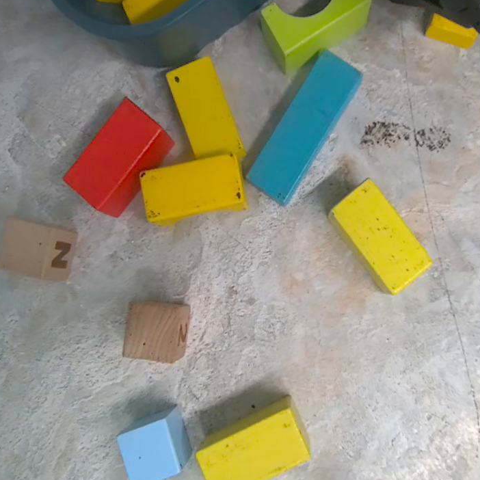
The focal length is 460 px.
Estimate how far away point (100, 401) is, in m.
0.286
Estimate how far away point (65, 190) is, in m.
0.294
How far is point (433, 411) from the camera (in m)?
0.282
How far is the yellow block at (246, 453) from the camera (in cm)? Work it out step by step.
Physical span ≈ 6.0 cm
Endpoints: (203, 475), (302, 426)
Apparent span = sqrt((302 - 203)^2 + (475 - 426)^2) = 110 px
Depth = focal length * physical span / apparent span = 460 * 6.0 / 110 = 25.1 cm
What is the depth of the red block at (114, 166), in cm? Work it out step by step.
Physical span ≈ 5.7 cm
Endpoints: (87, 201), (151, 120)
Apparent span = sqrt((151 - 87)^2 + (201 - 120)^2) = 103 px
Depth = focal length * physical span / apparent span = 460 * 5.7 / 103 = 25.5 cm
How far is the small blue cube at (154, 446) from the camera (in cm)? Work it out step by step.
Physical span ≈ 3.2 cm
Endpoints: (145, 419), (165, 478)
Apparent span = sqrt((165 - 145)^2 + (478 - 419)^2) = 62 px
Depth = focal length * physical span / apparent span = 460 * 3.2 / 62 = 23.7 cm
